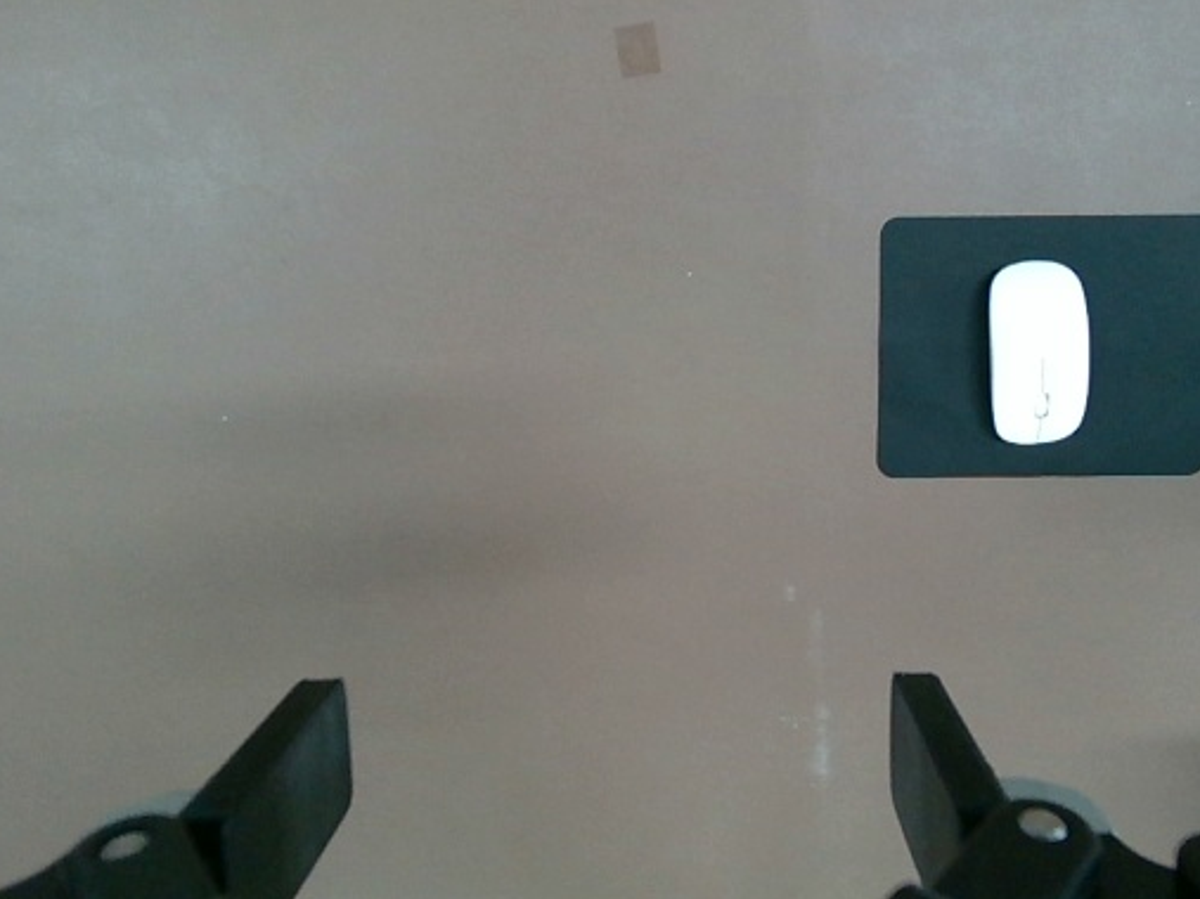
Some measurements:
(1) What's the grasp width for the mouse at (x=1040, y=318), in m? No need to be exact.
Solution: Approx. 0.06 metres.
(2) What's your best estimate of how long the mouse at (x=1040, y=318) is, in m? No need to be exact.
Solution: Approx. 0.11 metres.
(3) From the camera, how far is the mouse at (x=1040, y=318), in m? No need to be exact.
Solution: Approx. 0.55 metres.
